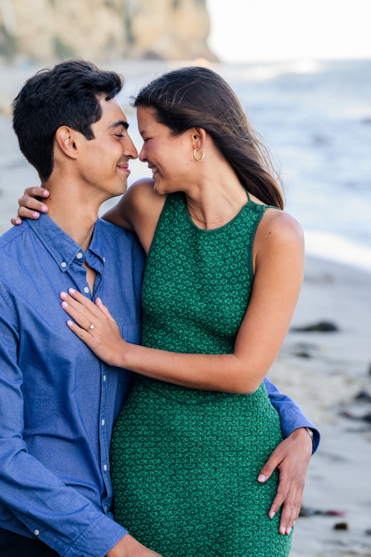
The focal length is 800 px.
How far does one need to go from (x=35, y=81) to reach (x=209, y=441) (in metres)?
1.17

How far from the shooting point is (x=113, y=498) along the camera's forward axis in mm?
2345

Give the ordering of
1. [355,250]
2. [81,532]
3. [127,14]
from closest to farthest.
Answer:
[81,532] < [355,250] < [127,14]

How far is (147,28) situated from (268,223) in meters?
61.3

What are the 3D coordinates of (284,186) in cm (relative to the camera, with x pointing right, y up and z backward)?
(36, 33, -289)

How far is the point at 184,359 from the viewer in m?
2.26

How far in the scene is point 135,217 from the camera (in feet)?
8.81

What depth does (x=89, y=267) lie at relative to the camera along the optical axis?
2431mm

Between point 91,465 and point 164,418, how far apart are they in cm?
24

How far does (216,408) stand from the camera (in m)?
2.34

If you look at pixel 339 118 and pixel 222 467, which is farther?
pixel 339 118

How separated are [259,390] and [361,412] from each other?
312cm

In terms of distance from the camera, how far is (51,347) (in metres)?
2.18

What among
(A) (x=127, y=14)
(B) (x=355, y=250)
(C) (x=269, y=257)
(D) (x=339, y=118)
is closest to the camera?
(C) (x=269, y=257)

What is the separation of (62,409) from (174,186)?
774 millimetres

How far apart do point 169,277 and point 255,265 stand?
10.4 inches

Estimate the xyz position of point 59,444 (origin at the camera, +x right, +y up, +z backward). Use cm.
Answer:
(-34, -45, -221)

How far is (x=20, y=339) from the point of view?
215 cm

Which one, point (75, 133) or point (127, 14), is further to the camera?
point (127, 14)

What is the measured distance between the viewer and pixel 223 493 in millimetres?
2247

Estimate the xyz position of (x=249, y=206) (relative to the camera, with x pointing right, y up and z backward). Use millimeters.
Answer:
(201, 224, -2500)

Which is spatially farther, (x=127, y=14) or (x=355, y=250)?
(x=127, y=14)

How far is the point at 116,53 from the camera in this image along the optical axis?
50.8 meters
